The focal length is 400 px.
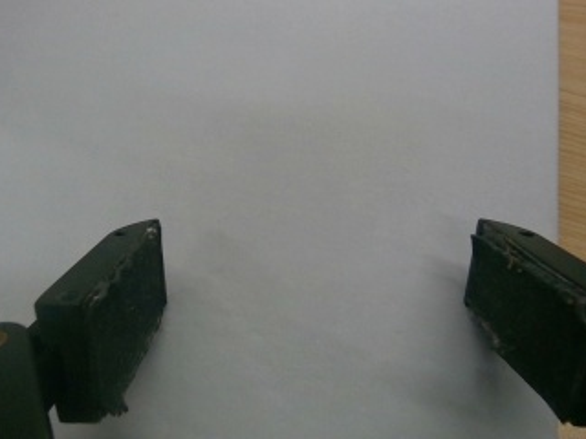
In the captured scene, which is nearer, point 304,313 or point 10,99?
point 304,313

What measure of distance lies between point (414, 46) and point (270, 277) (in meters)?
0.114

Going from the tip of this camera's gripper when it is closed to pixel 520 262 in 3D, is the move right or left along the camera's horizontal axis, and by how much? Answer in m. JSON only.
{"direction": "right", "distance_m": 0.039}

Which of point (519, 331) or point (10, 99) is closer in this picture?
point (519, 331)

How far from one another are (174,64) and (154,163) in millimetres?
47

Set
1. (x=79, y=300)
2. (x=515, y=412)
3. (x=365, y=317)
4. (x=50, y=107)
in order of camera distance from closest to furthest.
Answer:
(x=79, y=300)
(x=515, y=412)
(x=365, y=317)
(x=50, y=107)

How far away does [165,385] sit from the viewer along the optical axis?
0.099 meters

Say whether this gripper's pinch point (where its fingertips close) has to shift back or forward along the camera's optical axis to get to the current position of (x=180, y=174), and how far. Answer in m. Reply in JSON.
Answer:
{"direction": "forward", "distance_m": 0.023}

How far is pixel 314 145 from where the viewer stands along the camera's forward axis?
0.467 feet

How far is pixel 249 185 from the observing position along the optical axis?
0.135 meters

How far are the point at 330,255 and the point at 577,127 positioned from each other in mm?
117

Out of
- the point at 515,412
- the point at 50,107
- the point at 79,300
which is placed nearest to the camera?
the point at 79,300

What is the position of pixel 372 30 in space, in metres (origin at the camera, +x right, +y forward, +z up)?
(0.033, 0.168, 0.080)

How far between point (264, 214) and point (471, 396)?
0.256 ft

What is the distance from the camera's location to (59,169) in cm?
13.5

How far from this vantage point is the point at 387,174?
13.7 centimetres

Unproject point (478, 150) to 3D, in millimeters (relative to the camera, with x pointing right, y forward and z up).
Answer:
(65, 142, 24)

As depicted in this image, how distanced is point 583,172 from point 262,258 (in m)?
0.124

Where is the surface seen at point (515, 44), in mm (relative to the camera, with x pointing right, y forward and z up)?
(91, 164, 72)

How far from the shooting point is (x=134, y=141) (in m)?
0.141

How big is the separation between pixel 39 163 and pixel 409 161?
0.424ft

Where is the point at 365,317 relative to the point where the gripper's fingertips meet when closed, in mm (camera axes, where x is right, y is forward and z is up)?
(15, 3, -22)

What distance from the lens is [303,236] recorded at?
12.7 centimetres

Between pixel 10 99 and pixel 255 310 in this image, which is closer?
pixel 255 310

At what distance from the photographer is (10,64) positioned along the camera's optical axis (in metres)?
0.154

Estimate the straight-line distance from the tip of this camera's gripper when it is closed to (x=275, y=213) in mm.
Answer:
23

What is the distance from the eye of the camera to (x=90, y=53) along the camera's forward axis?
15.7cm
